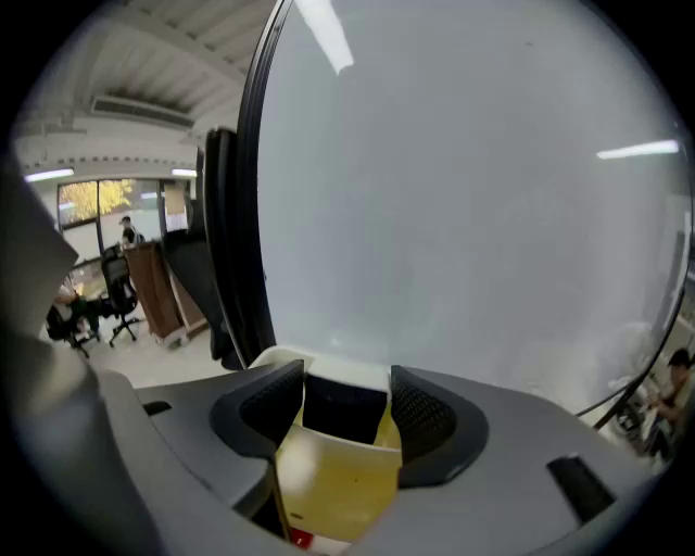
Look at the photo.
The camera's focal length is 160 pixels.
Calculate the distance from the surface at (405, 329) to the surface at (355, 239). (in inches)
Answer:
It comes to 2.2 inches.
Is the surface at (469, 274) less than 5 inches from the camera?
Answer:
Yes
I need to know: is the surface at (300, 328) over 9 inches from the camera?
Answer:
No
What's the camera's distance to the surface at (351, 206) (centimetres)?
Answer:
Close to 7.3 centimetres.
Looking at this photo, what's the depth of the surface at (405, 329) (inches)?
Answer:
It's about 3.4 inches away.
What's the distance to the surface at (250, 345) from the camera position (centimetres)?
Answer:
Roughly 12.6 centimetres.
